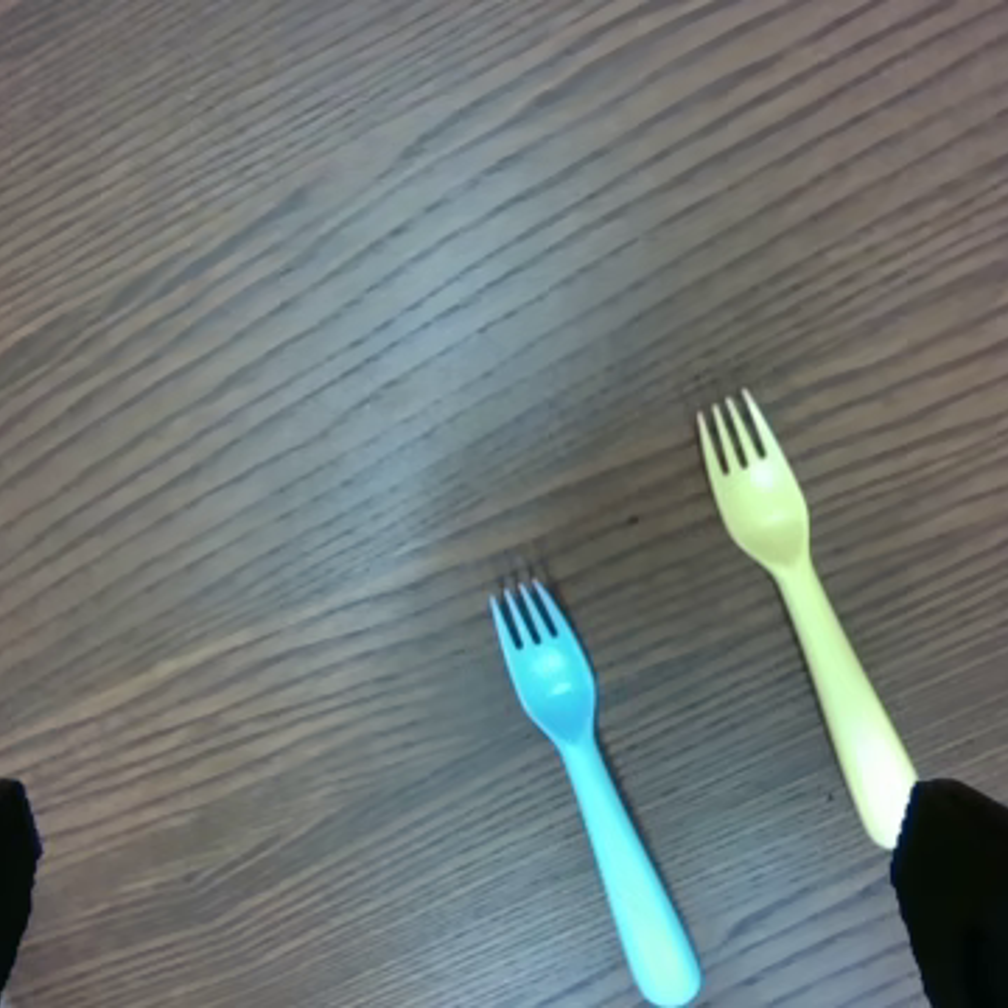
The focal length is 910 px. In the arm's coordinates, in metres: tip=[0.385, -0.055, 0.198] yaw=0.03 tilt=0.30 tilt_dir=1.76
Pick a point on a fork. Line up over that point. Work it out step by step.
Fork: at (544, 653)
Going straight down, the gripper lands at: (486, 525)
Error right in the image: about 0.019 m
Error up in the image: about -0.041 m
Image right, in the arm's axes = (cos(yaw), sin(yaw)) = (cos(0.03), sin(0.03)) = (1.000, 0.030)
Image up, in the arm's axes = (-sin(yaw), cos(yaw)) = (-0.030, 1.000)
Move = error right * image right + error up * image up = 0.019 * (1.000, 0.030) + (-0.041) * (-0.030, 1.000) = (0.020, -0.040) m
New position = tip + move = (0.385, -0.055) + (0.020, -0.040) = (0.405, -0.095) m
Length of the move = sqrt(0.020^2 + (-0.040)^2) = 0.045 m
Lined up before moving (within 0.02 m)? 0.045 >= 0.02, so no
